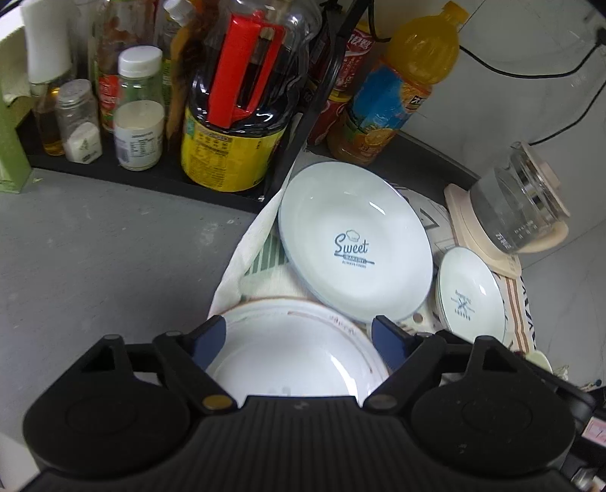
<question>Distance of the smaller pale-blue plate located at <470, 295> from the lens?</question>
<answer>14.7 inches</answer>
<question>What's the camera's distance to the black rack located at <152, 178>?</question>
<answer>9.8 inches</answer>
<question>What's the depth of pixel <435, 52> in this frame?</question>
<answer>8.8 inches</answer>
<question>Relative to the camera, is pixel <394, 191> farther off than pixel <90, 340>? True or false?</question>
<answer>true</answer>
